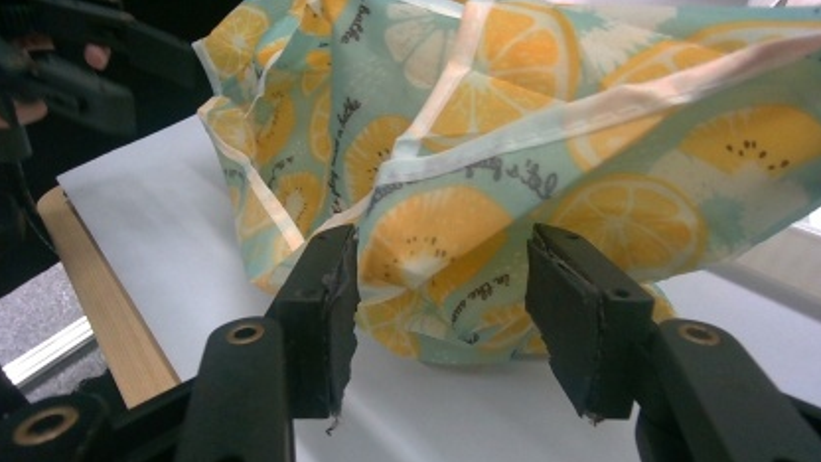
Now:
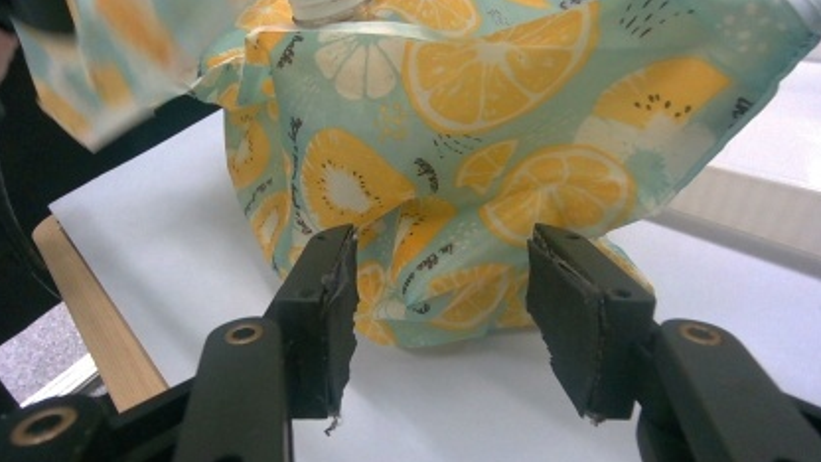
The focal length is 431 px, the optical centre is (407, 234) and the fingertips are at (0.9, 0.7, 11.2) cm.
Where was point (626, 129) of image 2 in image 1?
[710, 171]
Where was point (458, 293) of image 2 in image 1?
[506, 325]
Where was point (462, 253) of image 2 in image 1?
[520, 286]
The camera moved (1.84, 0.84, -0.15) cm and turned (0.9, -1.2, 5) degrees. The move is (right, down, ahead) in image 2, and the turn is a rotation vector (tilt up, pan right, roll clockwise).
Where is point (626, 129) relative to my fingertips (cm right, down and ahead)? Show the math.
In image 1: (710, 171)
Lens distortion: small
Without the rotation = (710, 171) rotated by (-0.9, 1.2, -5) degrees = (716, 150)
Parallax in x = 716 − 626 = 90 px
Pixels from centre = 716 − 407 = 309 px
Depth = (focal length × move right − pixels from centre × move ahead) ÷ parallax = (431 × 1.84 − 309 × (-0.15)) ÷ 90 = (793.04 − (-46.35)) ÷ 90 = 839.39 ÷ 90 = 9.3 cm
Right of the camera = (x − centre x) × depth ÷ focal length = (626 − 407) × 9.3 ÷ 431 = 4.7 cm
Down from the camera = (y − centre y) × depth ÷ focal length = (129 − 234) × 9.3 ÷ 431 = -2.3 cm
From the fingertips = (right, down, depth) − fingertips = (4.7, -2.3, 9.3) − (0.9, 0.7, 11.2) = (3.8, -3.0, -1.9) cm
Between the fingers? no
